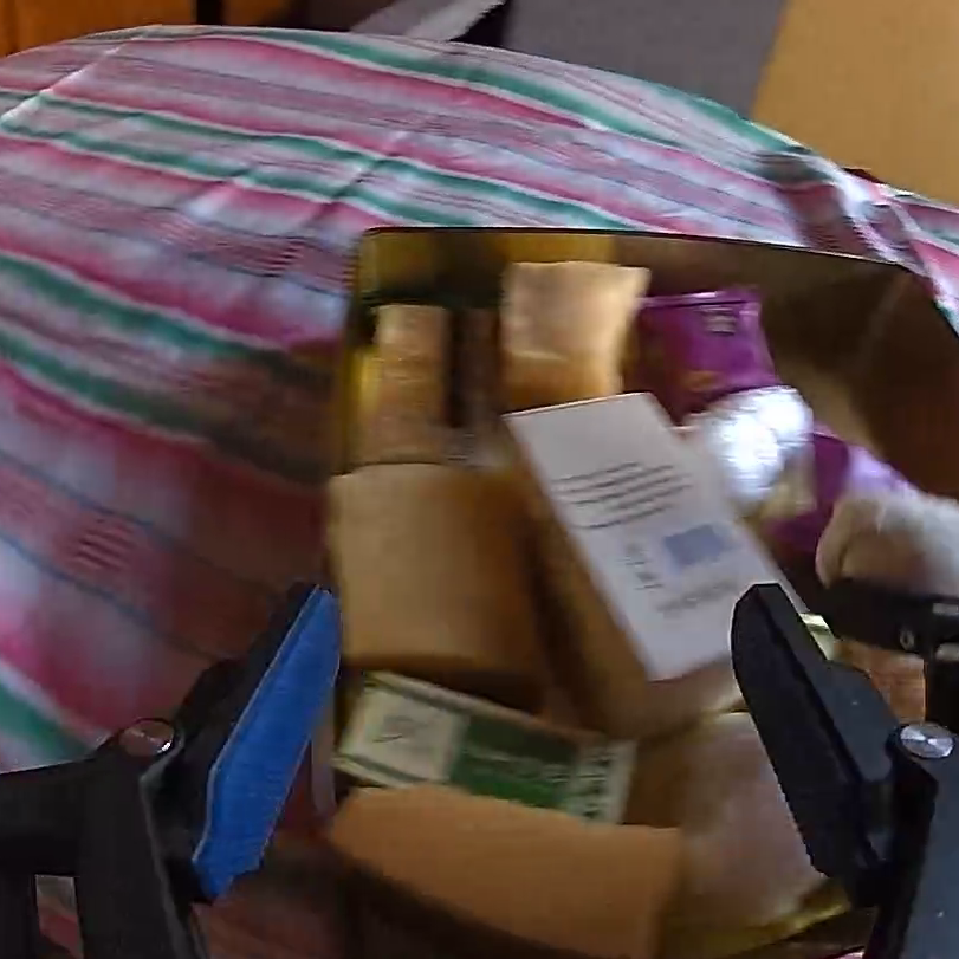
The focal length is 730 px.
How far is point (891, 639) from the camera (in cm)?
16.4
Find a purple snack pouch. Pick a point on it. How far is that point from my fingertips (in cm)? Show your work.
Where the fingertips would meet: at (532, 587), depth ≈ 13.1 cm
Purple snack pouch: at (698, 343), depth ≈ 29.8 cm
Forward = object depth − fingertip depth = 29.8 − 13.1 = 16.7 cm
Right of the fingertips ≈ 6.9 cm
Down from the fingertips ≈ -5.8 cm
Distance = √(forward² + right² + down²) = √(16.7² + 6.9² + (-5.8)²) = 19.0 cm
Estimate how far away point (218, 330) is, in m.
0.305
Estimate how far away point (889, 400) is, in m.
0.339
